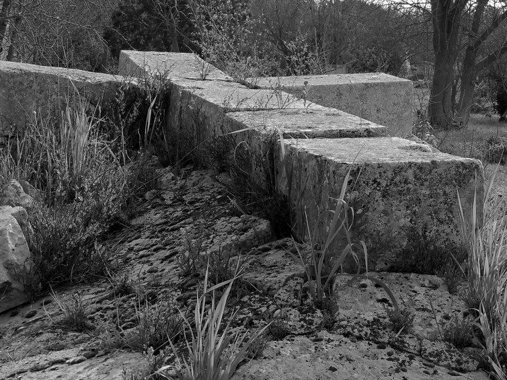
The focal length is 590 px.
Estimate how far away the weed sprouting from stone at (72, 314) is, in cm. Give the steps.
Opposite edges: (57, 324), (94, 324)
Real size ≈ 12.1 cm
Size in pixels = 94 - 57 = 37 px
Depth = focal length * real size / size in pixels = 590 * 12.1 / 37 = 192.9 cm
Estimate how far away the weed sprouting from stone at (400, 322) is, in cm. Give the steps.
Opposite edges: (387, 315), (414, 315)
Real size ≈ 7.9 cm
Size in pixels = 414 - 387 = 27 px
Depth = focal length * real size / size in pixels = 590 * 7.9 / 27 = 172.6 cm
